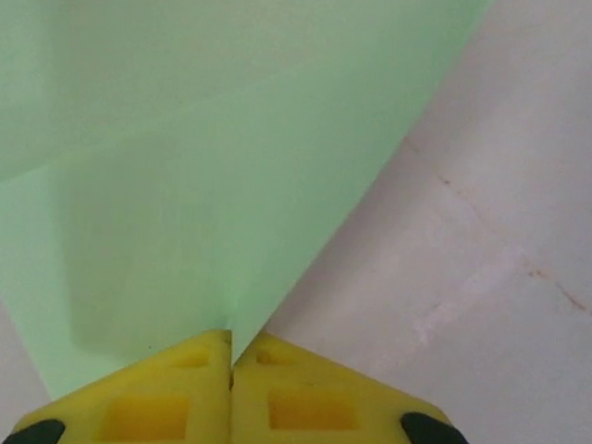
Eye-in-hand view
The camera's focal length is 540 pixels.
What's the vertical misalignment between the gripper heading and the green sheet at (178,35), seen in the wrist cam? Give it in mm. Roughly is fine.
About 50 mm up.
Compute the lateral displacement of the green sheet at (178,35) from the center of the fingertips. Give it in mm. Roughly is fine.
Approximately 10 mm left.
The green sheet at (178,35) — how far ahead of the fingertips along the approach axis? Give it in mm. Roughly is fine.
25 mm or so.
